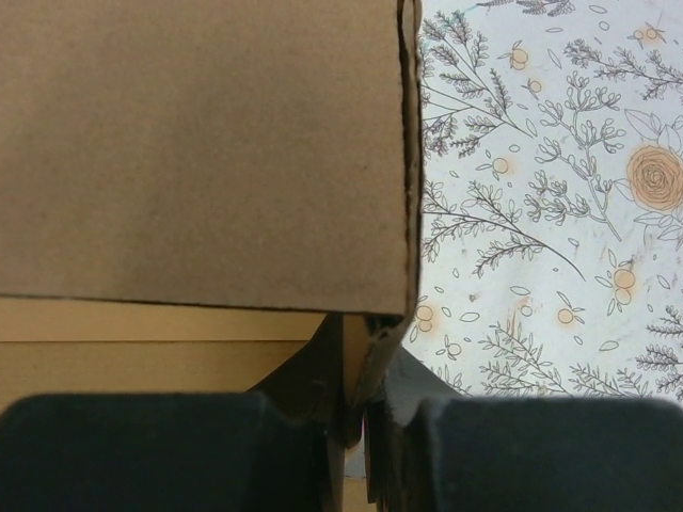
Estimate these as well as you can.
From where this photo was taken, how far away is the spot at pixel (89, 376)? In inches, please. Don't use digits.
eight inches
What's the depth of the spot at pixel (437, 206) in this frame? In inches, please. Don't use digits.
ten inches
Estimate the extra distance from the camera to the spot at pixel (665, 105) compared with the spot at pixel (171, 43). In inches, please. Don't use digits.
eight inches
